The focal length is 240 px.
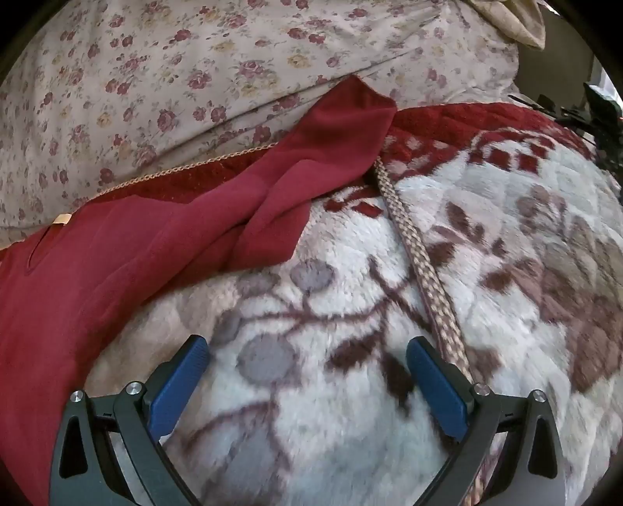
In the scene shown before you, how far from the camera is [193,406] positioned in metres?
0.085

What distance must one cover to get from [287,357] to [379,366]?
0.039 m

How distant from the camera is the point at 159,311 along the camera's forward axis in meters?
0.115

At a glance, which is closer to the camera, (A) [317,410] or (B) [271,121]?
(A) [317,410]

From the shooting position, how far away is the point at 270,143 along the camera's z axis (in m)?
0.239

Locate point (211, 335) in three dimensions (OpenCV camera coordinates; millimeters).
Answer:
(-46, 33, 106)

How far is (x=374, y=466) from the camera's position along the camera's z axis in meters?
0.066

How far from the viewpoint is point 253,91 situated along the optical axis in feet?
0.677

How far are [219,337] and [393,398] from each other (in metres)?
0.083

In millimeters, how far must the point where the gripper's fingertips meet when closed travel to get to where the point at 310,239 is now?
54

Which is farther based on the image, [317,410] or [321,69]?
[321,69]

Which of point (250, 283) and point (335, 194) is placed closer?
point (250, 283)

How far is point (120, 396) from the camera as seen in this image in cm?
5.4

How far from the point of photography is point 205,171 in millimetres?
209

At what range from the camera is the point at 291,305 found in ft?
0.372

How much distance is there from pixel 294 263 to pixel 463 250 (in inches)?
3.84

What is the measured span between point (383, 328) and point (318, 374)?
0.036m

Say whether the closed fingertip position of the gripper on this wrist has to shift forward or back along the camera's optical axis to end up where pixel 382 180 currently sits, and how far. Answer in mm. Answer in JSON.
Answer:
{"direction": "forward", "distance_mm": 35}

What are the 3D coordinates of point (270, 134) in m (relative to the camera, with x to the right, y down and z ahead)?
(-0.041, -0.150, 0.238)

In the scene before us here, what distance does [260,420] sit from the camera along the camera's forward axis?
0.081 metres

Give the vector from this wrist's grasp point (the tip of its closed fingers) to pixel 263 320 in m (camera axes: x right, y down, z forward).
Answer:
(-0.022, -0.012, -0.020)

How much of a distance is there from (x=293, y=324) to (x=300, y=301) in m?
0.012

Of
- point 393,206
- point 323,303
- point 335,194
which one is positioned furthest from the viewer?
point 335,194

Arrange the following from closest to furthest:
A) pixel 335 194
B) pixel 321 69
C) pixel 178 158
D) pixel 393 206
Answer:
pixel 393 206
pixel 335 194
pixel 321 69
pixel 178 158

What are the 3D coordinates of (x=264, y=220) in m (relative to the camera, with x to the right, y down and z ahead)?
(-0.022, -0.025, 0.121)

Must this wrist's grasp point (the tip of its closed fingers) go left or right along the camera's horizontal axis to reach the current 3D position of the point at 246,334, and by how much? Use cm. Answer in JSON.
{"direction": "left", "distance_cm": 2.9}
